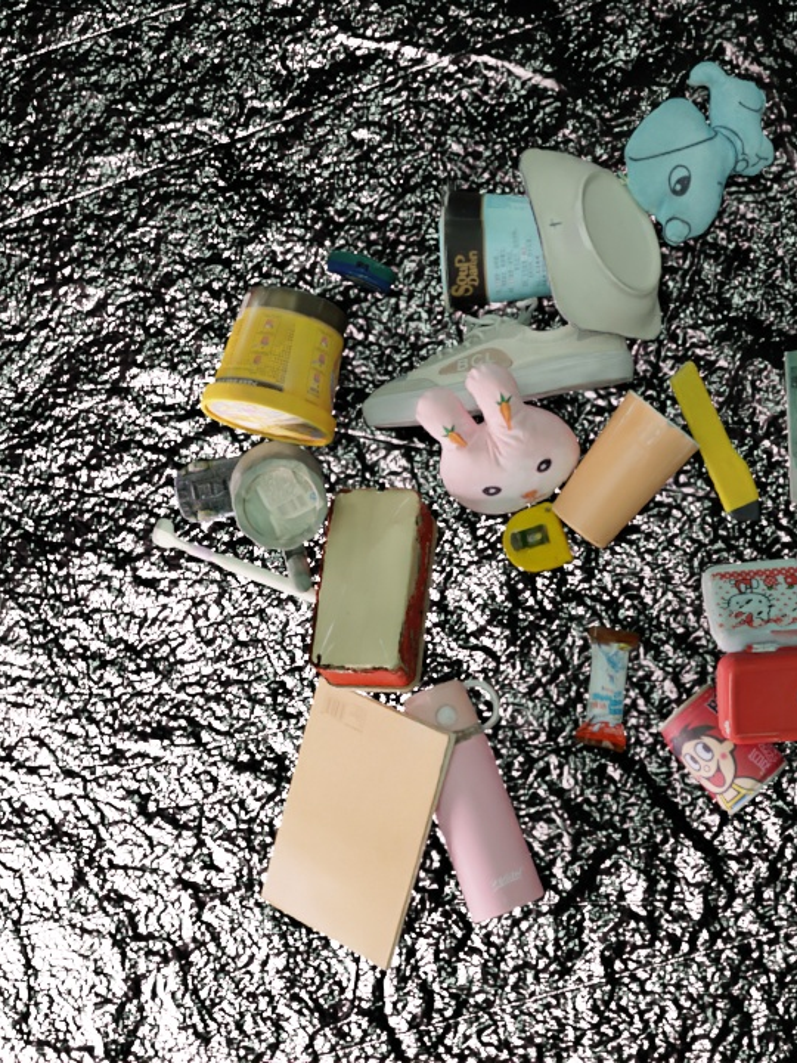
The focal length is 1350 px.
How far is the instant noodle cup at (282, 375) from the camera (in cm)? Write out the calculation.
Edges: (302, 290), (265, 437)
Physical size ≈ 13.5 cm
Apparent size = √((302 - 265)² + (437 - 290)²) = 152 px
Distance = focal length × physical size / apparent size = 1350 × 13.5 / 152 = 119.9 cm
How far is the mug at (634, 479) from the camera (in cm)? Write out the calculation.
Edges: (665, 417), (575, 532)
Physical size ≈ 12.6 cm
Apparent size = √((665 - 575)² + (532 - 417)²) = 146 px
Distance = focal length × physical size / apparent size = 1350 × 12.6 / 146 = 116.5 cm
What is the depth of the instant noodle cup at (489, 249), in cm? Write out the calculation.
Edges: (468, 190), (468, 310)
Physical size ≈ 10.5 cm
Apparent size = 310 - 190 = 120 px
Distance = focal length × physical size / apparent size = 1350 × 10.5 / 120 = 118.1 cm
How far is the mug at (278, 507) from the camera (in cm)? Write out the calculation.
Edges: (297, 445), (297, 589)
Physical size ≈ 12.5 cm
Apparent size = 589 - 445 = 144 px
Distance = focal length × physical size / apparent size = 1350 × 12.5 / 144 = 117.2 cm
